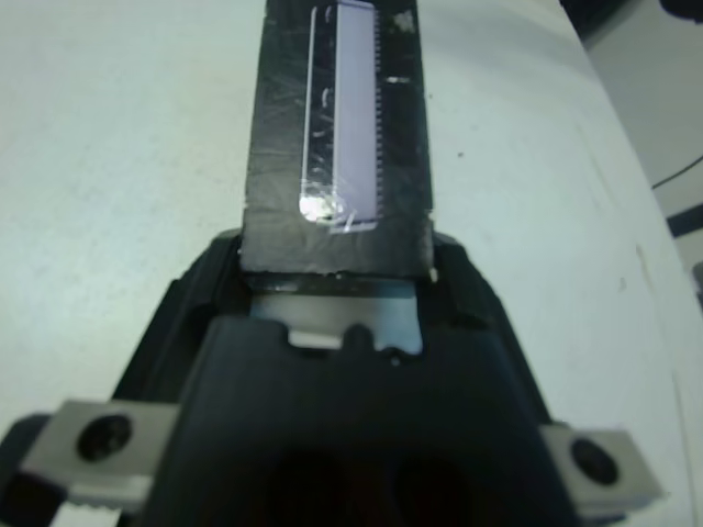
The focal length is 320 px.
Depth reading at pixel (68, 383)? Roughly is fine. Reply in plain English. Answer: The distance from the camera to pixel (68, 383) is 84 mm.
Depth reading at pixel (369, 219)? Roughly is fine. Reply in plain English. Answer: The distance from the camera to pixel (369, 219) is 94 mm.
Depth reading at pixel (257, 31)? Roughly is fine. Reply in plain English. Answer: The distance from the camera to pixel (257, 31) is 159 mm.
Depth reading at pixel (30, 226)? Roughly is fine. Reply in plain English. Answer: The distance from the camera to pixel (30, 226) is 95 mm.
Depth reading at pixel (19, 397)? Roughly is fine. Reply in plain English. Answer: The distance from the camera to pixel (19, 397) is 80 mm.
